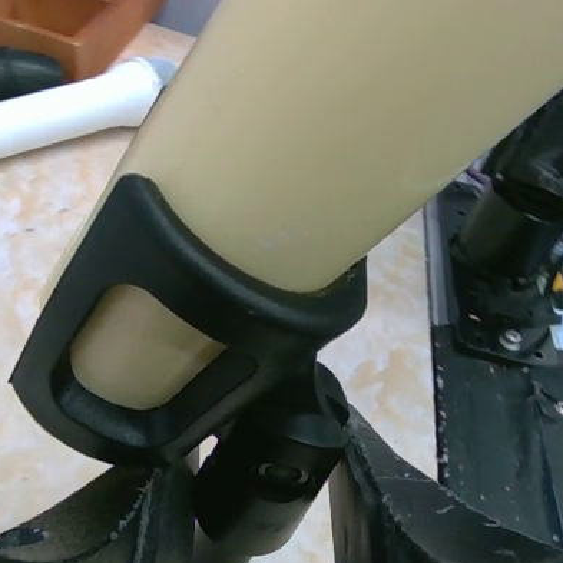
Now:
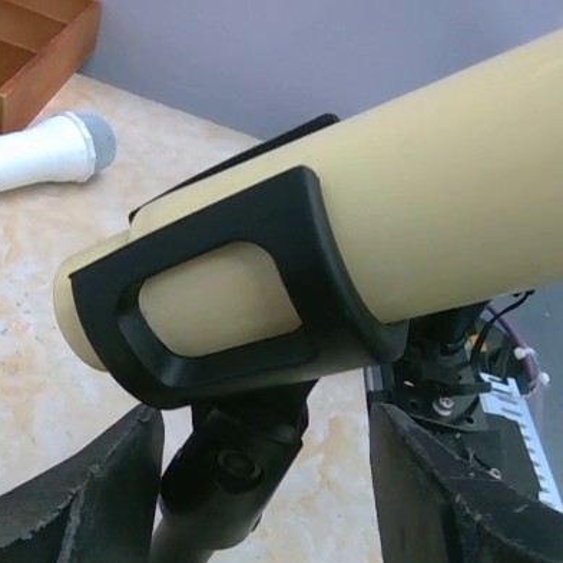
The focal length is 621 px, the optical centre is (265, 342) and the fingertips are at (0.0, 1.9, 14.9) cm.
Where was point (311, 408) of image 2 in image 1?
[372, 340]
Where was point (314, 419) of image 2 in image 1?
[374, 350]
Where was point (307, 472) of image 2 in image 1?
[365, 400]
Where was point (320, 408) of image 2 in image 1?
[381, 340]
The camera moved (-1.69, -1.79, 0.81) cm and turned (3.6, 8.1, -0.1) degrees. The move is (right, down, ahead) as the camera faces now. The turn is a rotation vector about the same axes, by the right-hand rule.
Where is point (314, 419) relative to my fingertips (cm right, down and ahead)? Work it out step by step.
Same point in image 1: (374, 350)
Lens distortion: small
Corrected for the turn = (374, 350) rotated by (-3.6, -8.1, 0.1) degrees = (285, 389)
Shift in y = 389 − 419 = -30 px
Pixels from centre = 389 − 342 = 47 px
Depth = (focal length × move down − pixels from centre × move ahead) ÷ shift = (621 × (-1.79) − 47 × 0.81) ÷ (-30) = (-1111.59 − 38.07) ÷ (-30) = -1149.66 ÷ (-30) = 38.3 cm
Right of the camera = (x − centre x) × depth ÷ focal length = (314 − 265) × 38.3 ÷ 621 = 3.0 cm
Down from the camera = (y − centre y) × depth ÷ focal length = (419 − 342) × 38.3 ÷ 621 = 4.7 cm
From the fingertips = (right, down, depth) − fingertips = (3.0, 4.7, 38.3) − (0.0, 1.9, 14.9) = (3.0, 2.8, 23.4) cm
Between the fingers? no
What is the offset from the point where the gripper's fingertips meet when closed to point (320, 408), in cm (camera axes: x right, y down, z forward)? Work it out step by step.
Same point in image 1: (381, 340)
Lens distortion: small
Corrected for the turn = (381, 340) rotated by (-3.6, -8.1, 0.1) degrees = (292, 379)
Shift in y = 379 − 408 = -29 px
Pixels from centre = 379 − 342 = 37 px
Depth = (focal length × move down − pixels from centre × move ahead) ÷ shift = (621 × (-1.79) − 37 × 0.81) ÷ (-29) = (-1111.59 − 29.97) ÷ (-29) = -1141.56 ÷ (-29) = 39.4 cm
Right of the camera = (x − centre x) × depth ÷ focal length = (320 − 265) × 39.4 ÷ 621 = 3.5 cm
Down from the camera = (y − centre y) × depth ÷ focal length = (408 − 342) × 39.4 ÷ 621 = 4.2 cm
From the fingertips = (right, down, depth) − fingertips = (3.5, 4.2, 39.4) − (0.0, 1.9, 14.9) = (3.5, 2.3, 24.5) cm
Between the fingers? no
